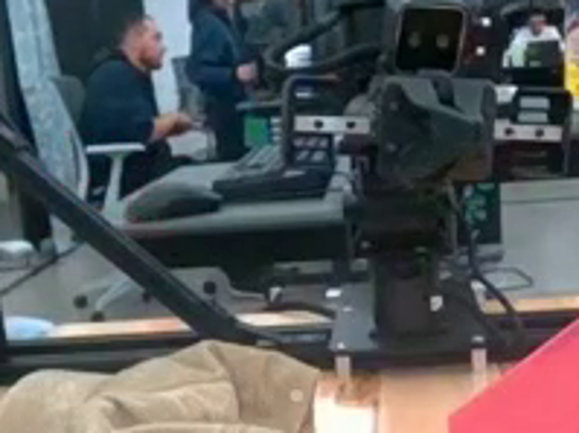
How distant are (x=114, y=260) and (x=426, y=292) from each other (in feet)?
0.850

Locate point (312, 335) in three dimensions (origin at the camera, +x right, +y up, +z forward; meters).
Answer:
(0.020, -0.106, 0.825)

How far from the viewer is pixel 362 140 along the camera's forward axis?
61.2 centimetres

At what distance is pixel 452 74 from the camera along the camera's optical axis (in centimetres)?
59.9

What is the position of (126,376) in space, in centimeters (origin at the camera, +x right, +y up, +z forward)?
(-10.8, -10.6, 61.7)

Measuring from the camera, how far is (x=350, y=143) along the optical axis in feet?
2.060

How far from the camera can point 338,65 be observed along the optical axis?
24.89 inches

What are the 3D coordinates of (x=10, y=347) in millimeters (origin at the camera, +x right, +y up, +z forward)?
(-260, -122, 868)

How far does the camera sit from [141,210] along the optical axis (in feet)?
4.152

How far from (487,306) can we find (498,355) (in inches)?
3.74

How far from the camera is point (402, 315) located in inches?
30.37

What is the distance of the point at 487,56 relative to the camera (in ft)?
2.038

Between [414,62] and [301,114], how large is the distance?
0.273 feet

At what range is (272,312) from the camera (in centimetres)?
96.3

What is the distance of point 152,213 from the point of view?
1260mm
